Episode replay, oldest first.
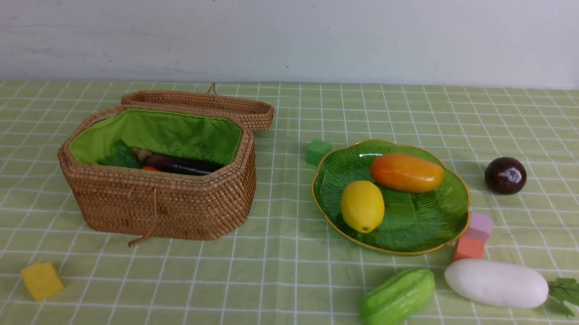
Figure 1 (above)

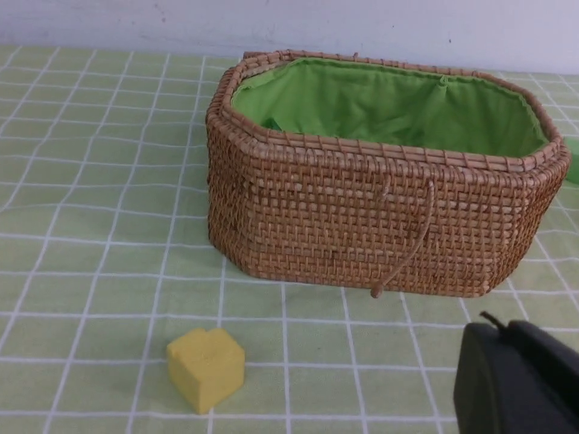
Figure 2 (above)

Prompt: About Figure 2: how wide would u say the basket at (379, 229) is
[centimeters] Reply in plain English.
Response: 25.7 cm or so.

